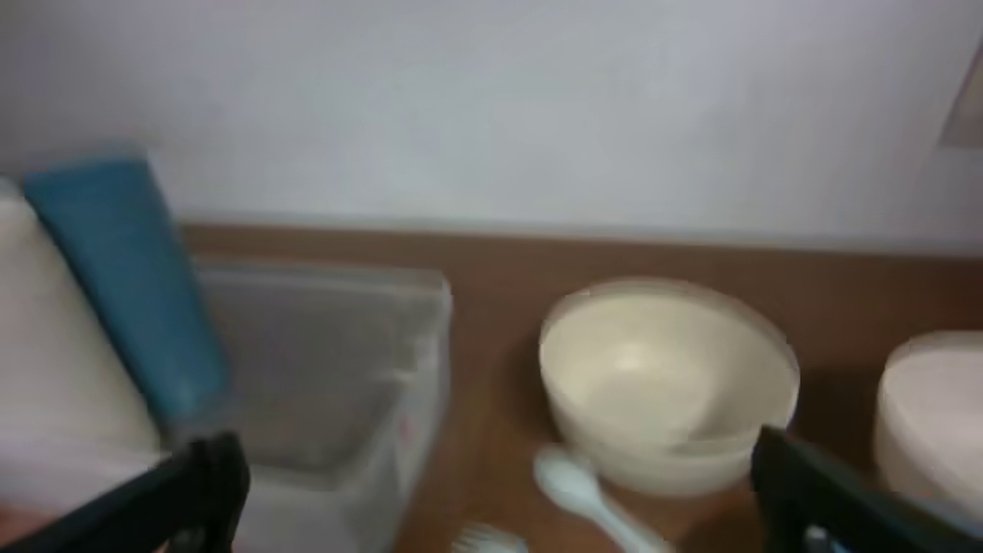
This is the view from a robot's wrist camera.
(1) What forward distance along the gripper's pointing direction separates the fingertips from the spoon at (564, 478)? No need to be exact. Write numbers in words.
Solution: One hundred seventy-three millimetres.
(2) how far from the container at (667, 363) are the gripper tips right now
No need to be exact. Write numbers in words.
Solution: Three hundred fifty-seven millimetres.
(3) Alignment to the spoon at (564, 478), two components please: lateral and vertical. No need to be exact. Write numbers in words.
Solution: Fifty millimetres right / one hundred ninety millimetres down.
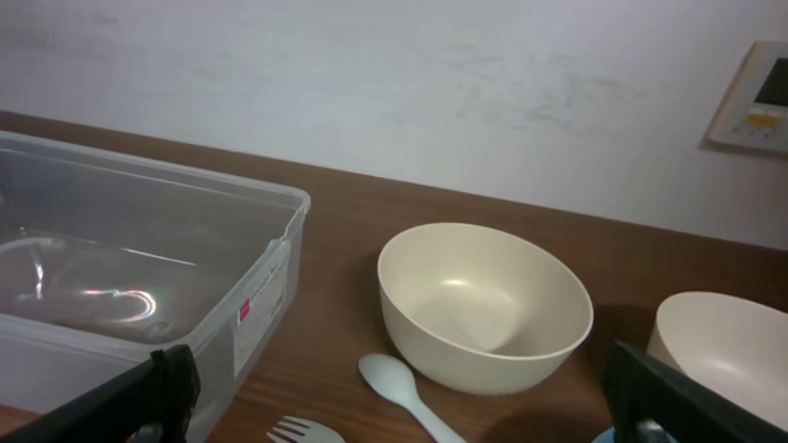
(4) What forward distance along the gripper's pointing direction separates the fingertips from the spoon? No need to be exact. Write numbers in words.
Solution: One hundred forty-eight millimetres.
(5) how far from the cream bowl at (488, 311) are the gripper tips right now
No need to be exact. Write numbers in words.
Solution: Three hundred two millimetres.
(6) Alignment to the spoon, two components please: lateral and vertical. No need to be exact. Write numbers in words.
Solution: Three millimetres left / one hundred fifty-four millimetres down.
